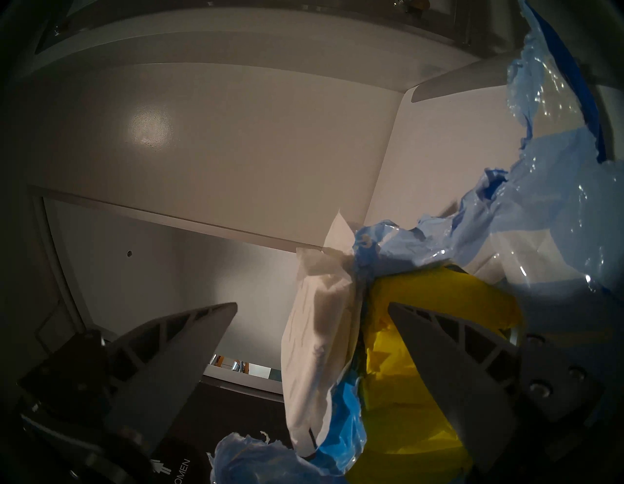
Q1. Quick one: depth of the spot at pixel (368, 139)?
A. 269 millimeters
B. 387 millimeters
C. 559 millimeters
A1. C. 559 millimeters

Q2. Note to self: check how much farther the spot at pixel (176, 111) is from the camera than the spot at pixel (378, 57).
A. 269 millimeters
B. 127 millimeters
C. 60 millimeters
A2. A. 269 millimeters

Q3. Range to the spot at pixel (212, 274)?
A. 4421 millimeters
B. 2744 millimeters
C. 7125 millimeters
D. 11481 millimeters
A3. B. 2744 millimeters

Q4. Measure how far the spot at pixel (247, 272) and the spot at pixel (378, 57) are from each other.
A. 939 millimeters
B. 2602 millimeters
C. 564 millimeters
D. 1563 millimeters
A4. B. 2602 millimeters

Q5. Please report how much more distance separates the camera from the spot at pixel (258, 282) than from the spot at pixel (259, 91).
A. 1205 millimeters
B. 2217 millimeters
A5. B. 2217 millimeters

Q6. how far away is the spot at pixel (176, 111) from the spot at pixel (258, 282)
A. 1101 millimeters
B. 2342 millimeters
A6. B. 2342 millimeters

